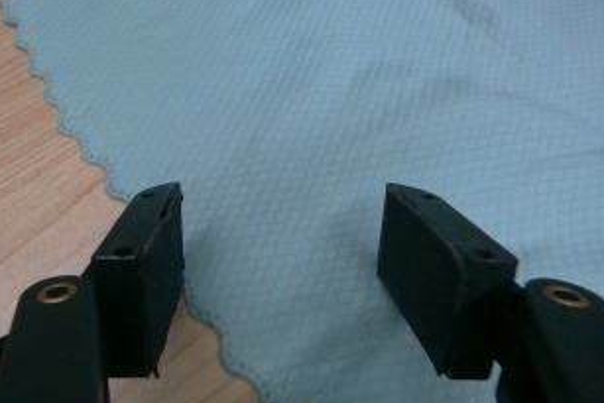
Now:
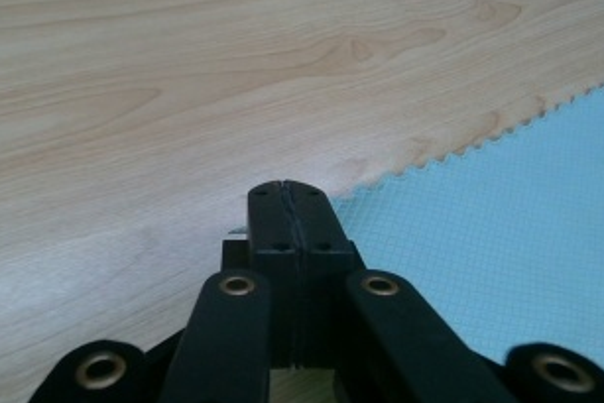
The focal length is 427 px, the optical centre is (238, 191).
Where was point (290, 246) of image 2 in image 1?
on the gripper
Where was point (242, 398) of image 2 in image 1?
on the gripper
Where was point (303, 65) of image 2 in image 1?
out of view
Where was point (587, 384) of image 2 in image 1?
on the gripper
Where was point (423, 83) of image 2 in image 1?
out of view
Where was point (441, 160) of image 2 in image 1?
out of view
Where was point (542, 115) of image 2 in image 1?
out of view
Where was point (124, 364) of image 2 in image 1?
on the gripper
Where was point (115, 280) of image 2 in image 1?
out of view
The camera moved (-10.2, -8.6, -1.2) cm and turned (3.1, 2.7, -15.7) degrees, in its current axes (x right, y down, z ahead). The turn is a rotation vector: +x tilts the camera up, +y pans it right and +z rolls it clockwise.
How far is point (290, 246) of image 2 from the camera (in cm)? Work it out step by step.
Match in image 1: it moves with the camera, so can't triangulate
Depth by eye ≈ 8.3 cm
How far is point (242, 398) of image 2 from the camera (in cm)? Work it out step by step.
Match in image 1: it moves with the camera, so can't triangulate
Depth by eye ≈ 5.1 cm
